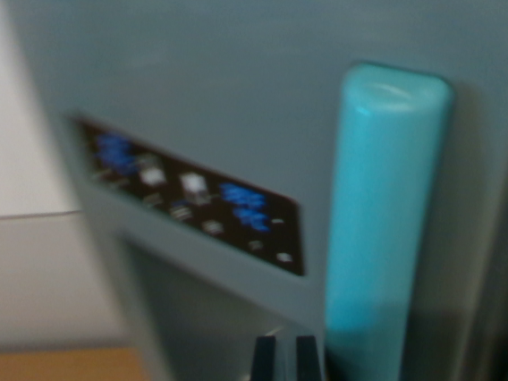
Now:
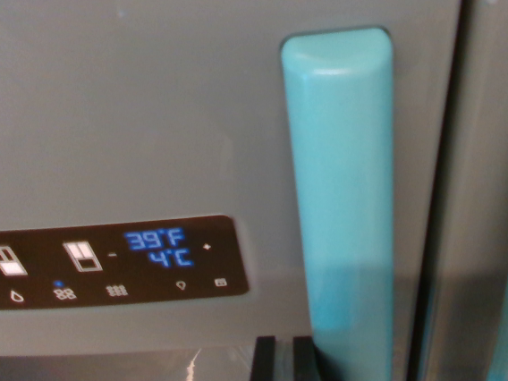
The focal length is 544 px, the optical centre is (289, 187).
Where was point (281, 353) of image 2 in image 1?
on the gripper
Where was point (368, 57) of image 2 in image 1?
moved
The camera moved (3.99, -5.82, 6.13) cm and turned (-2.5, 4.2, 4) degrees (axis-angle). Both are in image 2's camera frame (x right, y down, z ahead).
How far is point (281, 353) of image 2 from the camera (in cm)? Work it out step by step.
Match in image 1: it moves with the camera, so can't triangulate
Depth ~ 14.1 cm
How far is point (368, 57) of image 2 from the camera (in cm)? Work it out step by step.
Match in image 1: it moved, so can't triangulate
Depth ~ 11.0 cm
